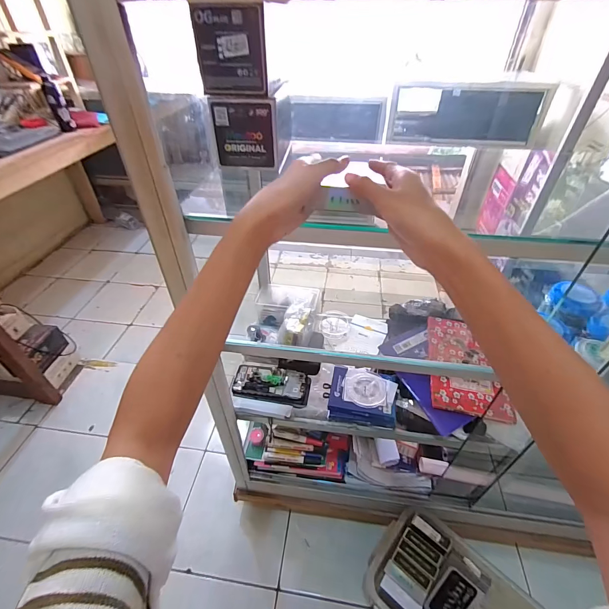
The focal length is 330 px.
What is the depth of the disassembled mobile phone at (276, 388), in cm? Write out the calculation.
Opposite edges: (233, 378), (309, 391)
True span across the view ≈ 17.0 cm
Span in the image = √((309 − 233)² + (391 − 378)²) = 77 px
Depth = focal length × true span ÷ span in the image = 330 × 17.0 ÷ 77 = 72.9 cm
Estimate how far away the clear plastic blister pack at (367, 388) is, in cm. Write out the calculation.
Opposite edges: (343, 388), (386, 388)
True span across the view ≈ 9.2 cm
Span in the image = 386 − 343 = 43 px
Depth = focal length × true span ÷ span in the image = 330 × 9.2 ÷ 43 = 70.6 cm
